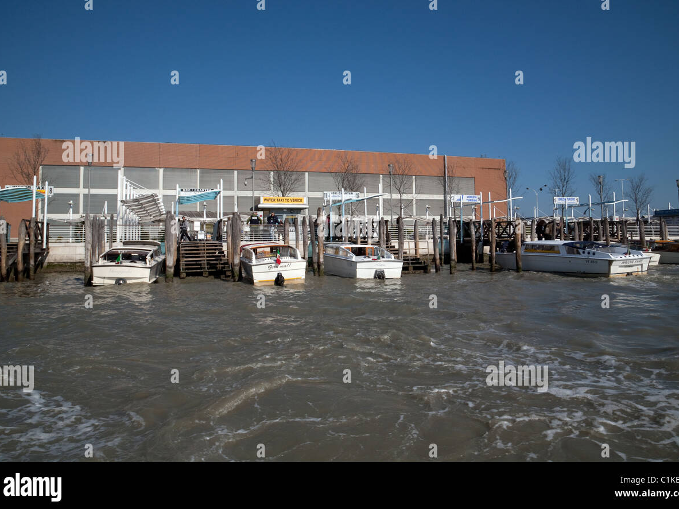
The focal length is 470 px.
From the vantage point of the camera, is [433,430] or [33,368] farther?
[33,368]

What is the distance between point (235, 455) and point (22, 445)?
2.28 meters

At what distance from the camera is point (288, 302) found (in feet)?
49.3

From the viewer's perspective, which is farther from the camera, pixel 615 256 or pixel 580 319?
pixel 615 256

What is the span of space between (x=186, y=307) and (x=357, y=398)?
928cm

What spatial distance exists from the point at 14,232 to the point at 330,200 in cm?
3620

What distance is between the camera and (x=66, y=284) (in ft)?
66.8

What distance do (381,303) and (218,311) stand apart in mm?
4960

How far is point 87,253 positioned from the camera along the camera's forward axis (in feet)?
65.9

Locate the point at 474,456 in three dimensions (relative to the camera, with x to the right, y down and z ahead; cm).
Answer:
(134, 200, 463)

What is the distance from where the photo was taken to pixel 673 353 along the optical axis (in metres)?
8.31

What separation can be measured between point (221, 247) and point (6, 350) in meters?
15.3

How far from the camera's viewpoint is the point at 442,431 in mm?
5200

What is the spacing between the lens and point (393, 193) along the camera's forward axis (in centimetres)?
6047

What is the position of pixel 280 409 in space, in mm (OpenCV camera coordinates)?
(-738, 1939, 5906)

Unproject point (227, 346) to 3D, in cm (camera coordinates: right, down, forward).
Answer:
(-218, 178, 919)

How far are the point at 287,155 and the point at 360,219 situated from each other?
21695 millimetres

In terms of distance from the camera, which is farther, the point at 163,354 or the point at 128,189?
the point at 128,189

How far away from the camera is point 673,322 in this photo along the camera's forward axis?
1103 centimetres

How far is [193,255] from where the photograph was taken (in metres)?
23.3

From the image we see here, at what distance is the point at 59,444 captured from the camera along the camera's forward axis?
499 cm
